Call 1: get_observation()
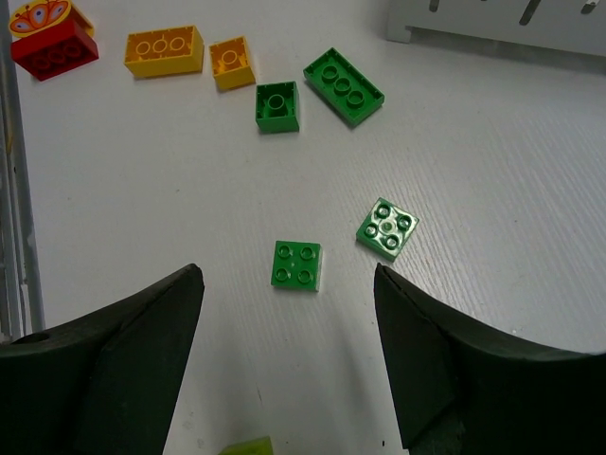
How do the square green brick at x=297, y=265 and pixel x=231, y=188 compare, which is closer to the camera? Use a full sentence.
Depth-wise, of the square green brick at x=297, y=265 and pixel x=231, y=188, the nearer is the square green brick at x=297, y=265.
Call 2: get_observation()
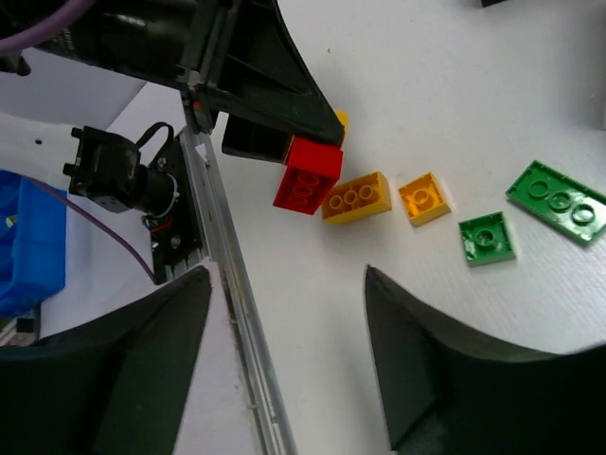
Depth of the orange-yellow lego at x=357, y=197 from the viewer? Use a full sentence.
The orange-yellow lego at x=357, y=197 lies at roughly 34.5 cm from the camera.
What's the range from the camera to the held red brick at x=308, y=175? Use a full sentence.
Along the camera's viewing axis, the held red brick at x=308, y=175 is 22.1 cm out.
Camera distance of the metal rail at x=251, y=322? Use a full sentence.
The metal rail at x=251, y=322 lies at roughly 42.1 cm from the camera.
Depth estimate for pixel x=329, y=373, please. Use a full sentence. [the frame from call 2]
The picture puts pixel x=329, y=373 at a depth of 34.1 cm.
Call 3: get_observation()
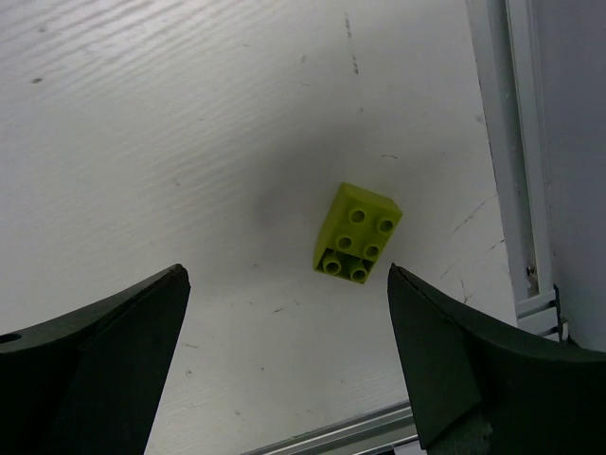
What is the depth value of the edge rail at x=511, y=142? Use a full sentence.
The camera is separated from the edge rail at x=511, y=142 by 20.9 cm.
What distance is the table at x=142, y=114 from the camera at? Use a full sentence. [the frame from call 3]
The range from the camera to the table at x=142, y=114 is 17.6 cm.
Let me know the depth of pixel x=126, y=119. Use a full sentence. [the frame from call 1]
As far as I can tell, pixel x=126, y=119 is 33.3 cm from the camera.
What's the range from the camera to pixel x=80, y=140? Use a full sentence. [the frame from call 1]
As far as I can tell, pixel x=80, y=140 is 33.6 cm from the camera.
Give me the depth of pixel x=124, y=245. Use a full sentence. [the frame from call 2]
From the lens, pixel x=124, y=245 is about 48.8 cm away.
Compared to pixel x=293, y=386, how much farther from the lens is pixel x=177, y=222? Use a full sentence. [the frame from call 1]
The distance from the camera to pixel x=177, y=222 exceeds that to pixel x=293, y=386 by 4.5 cm.
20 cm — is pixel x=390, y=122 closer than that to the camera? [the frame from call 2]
No
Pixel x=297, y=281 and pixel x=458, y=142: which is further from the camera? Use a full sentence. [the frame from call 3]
Of pixel x=297, y=281 and pixel x=458, y=142, the more distant from the viewpoint is pixel x=297, y=281.
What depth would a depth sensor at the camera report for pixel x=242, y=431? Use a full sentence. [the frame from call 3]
Seen from the camera, pixel x=242, y=431 lies at a depth of 29.8 cm.
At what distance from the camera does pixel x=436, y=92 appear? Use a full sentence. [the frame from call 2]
The z-distance from the camera to pixel x=436, y=92 is 34.6 cm.
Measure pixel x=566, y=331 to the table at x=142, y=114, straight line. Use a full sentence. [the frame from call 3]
Between pixel x=566, y=331 and the table at x=142, y=114, the distance is 34.0 cm.
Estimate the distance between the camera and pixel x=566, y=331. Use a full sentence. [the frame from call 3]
Pixel x=566, y=331 is at a depth of 29.5 cm.
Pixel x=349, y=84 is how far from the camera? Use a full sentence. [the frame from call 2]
Pixel x=349, y=84 lies at roughly 41.1 cm from the camera.
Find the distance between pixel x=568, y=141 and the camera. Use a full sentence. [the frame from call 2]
Pixel x=568, y=141 sits 27.2 cm from the camera.
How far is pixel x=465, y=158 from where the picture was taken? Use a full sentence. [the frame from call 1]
The camera is separated from pixel x=465, y=158 by 27.5 cm.
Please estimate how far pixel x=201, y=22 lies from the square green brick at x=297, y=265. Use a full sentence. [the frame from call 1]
As the crow flies, pixel x=201, y=22 to the square green brick at x=297, y=265 is 25.6 cm.
